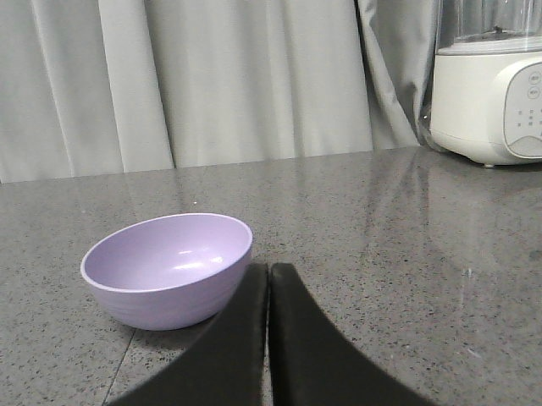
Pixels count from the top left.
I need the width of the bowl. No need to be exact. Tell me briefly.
The bowl measures 12 cm across.

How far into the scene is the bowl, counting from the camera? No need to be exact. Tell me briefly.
From the viewpoint of this photo, the bowl is 39 cm away.

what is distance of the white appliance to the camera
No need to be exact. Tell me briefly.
The white appliance lies at roughly 58 cm from the camera.

